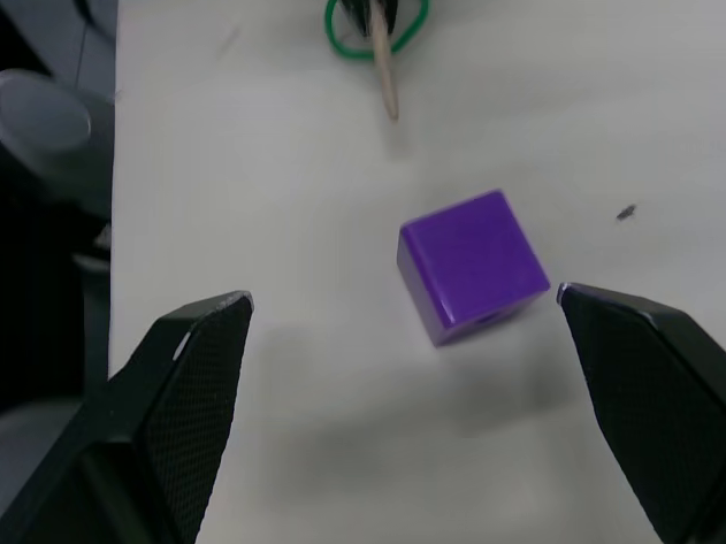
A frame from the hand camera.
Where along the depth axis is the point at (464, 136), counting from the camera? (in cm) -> Around 15 centimetres
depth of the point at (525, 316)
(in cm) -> Around 13 centimetres
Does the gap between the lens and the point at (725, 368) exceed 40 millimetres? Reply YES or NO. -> YES
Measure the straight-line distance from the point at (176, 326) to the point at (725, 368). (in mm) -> Around 82 millimetres
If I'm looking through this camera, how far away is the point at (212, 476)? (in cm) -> Around 8 centimetres
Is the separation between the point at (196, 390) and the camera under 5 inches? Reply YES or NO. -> YES
